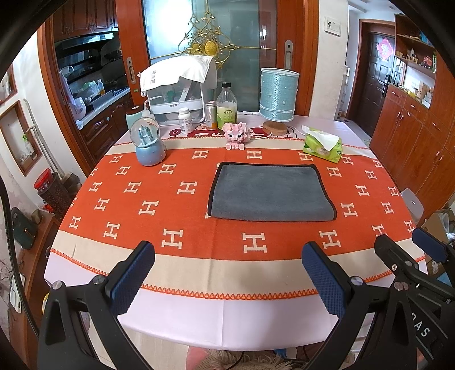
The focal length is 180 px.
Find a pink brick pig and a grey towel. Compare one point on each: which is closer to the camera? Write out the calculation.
Pink brick pig: at (237, 135), depth ≈ 52.7 cm
Grey towel: at (271, 193), depth ≈ 41.5 cm
Comparison: 41.5 < 52.7
Closer to the camera: grey towel
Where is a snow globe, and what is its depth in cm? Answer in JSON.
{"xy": [148, 142], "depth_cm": 48.4}
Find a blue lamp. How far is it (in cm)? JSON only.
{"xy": [279, 99], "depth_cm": 50.8}
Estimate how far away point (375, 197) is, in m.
0.40
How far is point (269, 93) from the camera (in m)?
0.51
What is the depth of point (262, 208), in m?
0.38
